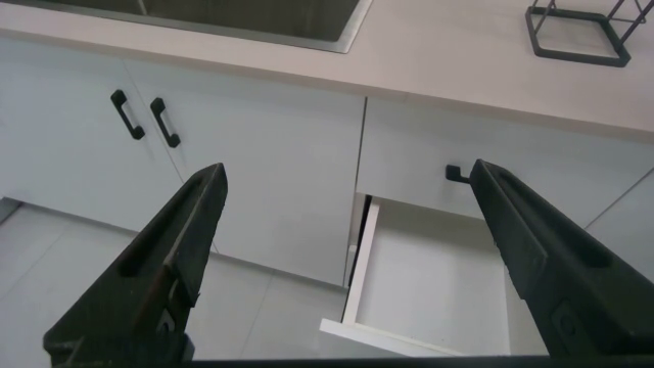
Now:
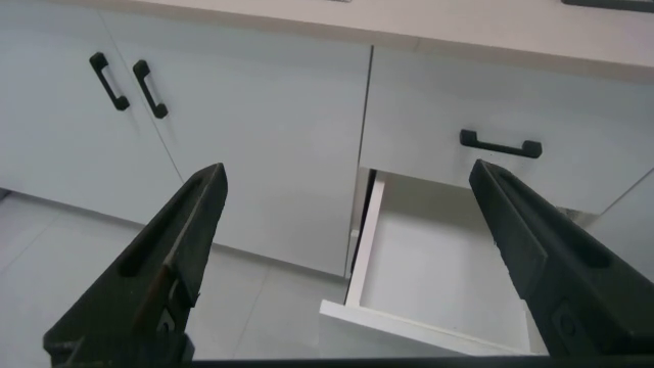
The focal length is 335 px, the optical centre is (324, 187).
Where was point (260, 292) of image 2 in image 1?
[263, 300]
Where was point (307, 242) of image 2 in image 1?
[307, 255]
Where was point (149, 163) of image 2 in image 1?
[161, 183]
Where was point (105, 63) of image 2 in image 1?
[124, 99]
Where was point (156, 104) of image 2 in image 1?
[170, 135]
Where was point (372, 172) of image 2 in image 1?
[368, 197]
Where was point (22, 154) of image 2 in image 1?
[39, 172]
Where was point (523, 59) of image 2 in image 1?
[499, 112]
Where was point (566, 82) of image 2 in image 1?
[537, 130]
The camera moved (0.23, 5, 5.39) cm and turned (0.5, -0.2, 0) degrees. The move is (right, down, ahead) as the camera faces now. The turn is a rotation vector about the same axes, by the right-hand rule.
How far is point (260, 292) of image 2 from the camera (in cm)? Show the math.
Match in image 1: (263, 300)
Lens distortion: small
Without the rotation = (263, 300) rotated by (-0.5, 0.2, 0) degrees = (264, 303)
Parallax in y = 303 − 292 = 11 px
Pixels from centre = 303 − 187 = 116 px
Depth = (focal length × move down − pixels from centre × move ahead) / parallax = (335 × 5 − 116 × 5.39) / 11 = (1675 − 625.24) / 11 = 1049.76 / 11 = 95.4 cm
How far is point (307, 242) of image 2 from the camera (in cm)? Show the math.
Match in image 1: (307, 255)
Lens distortion: small
Without the rotation = (307, 255) rotated by (-0.5, 0.2, 0) degrees = (308, 258)
Parallax in y = 258 − 242 = 16 px
Pixels from centre = 258 − 187 = 71 px
Depth = (focal length × move down − pixels from centre × move ahead) / parallax = (335 × 5 − 71 × 5.39) / 16 = (1675 − 382.69) / 16 = 1292.31 / 16 = 80.8 cm
